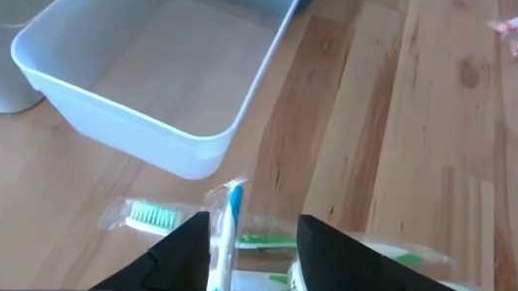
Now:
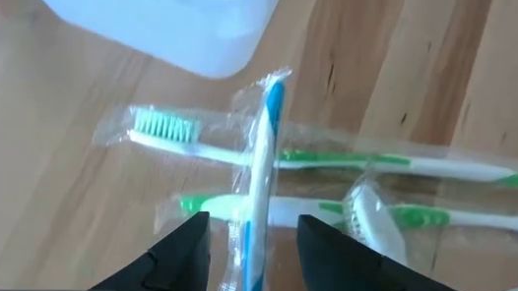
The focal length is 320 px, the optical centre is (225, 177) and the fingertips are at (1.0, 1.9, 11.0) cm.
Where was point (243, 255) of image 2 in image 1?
out of view
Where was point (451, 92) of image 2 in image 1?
[363, 192]
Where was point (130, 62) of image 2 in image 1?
[127, 165]
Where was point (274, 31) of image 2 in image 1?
[235, 148]
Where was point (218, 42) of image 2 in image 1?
[194, 160]
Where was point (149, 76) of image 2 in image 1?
[141, 176]
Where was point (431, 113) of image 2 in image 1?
[351, 207]
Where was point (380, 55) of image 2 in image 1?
[312, 165]
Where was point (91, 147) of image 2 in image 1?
[93, 230]
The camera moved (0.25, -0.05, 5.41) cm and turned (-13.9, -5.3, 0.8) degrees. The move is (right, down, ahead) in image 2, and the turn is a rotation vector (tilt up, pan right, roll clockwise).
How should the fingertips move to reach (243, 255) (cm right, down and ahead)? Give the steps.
In image 1: out of view, so can't triangulate
Estimated depth ≈ 14.2 cm
Right of the camera = (x - centre x) * depth / focal length = (243 - 225) * 14.2 / 320 = 0.8 cm
Down from the camera = (y - centre y) * depth / focal length = (255 - 177) * 14.2 / 320 = 3.5 cm
From the fingertips = (right, down, depth) - fingertips = (0.8, 3.5, 14.2) - (1.0, 1.9, 11.0) = (-0.2, 1.6, 3.2) cm
Between the fingers? no
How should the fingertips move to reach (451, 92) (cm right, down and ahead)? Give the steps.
In image 1: (363, 192)
Lens distortion: small
Without the rotation = (363, 192) rotated by (13.9, 5.3, -0.8) degrees = (403, 110)
Disparity in x = 403 - 451 = -48 px
Pixels from centre = 403 - 225 = 178 px
Depth = (focal length * move right - pixels from centre * move ahead) / disparity = (320 * 0.25 - 178 * 5.41) / (-48) = (80 - 962.98) / (-48) = -882.98 / (-48) = 18.4 cm
Right of the camera ≈ 13.2 cm
Down from the camera ≈ -4.9 cm
From the fingertips = (right, down, depth) - fingertips = (13.2, -4.9, 18.4) - (1.0, 1.9, 11.0) = (12.2, -6.8, 7.4) cm
Between the fingers? no
